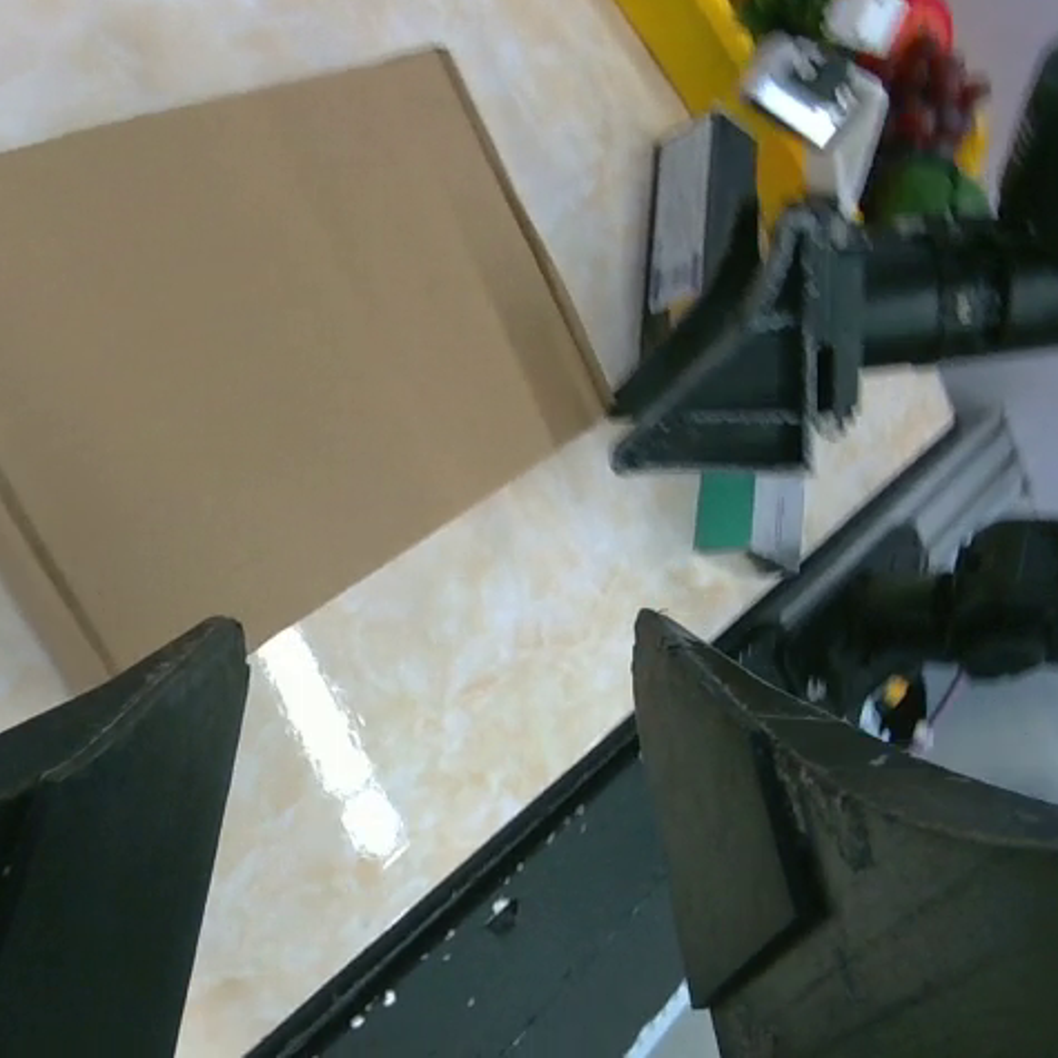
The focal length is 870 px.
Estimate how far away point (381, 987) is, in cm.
37.6
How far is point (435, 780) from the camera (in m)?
0.41
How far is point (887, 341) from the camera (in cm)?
35.3
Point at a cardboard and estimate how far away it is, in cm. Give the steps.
Position in the image: (212, 350)
Endpoints: (117, 124), (345, 586)
Size in the image = sqrt((345 - 117)^2 + (586 - 124)^2) = 515 px
Actual size: about 19.0 cm
Depth = focal length * actual size / size in the image = 870 * 19.0 / 515 = 32.1 cm
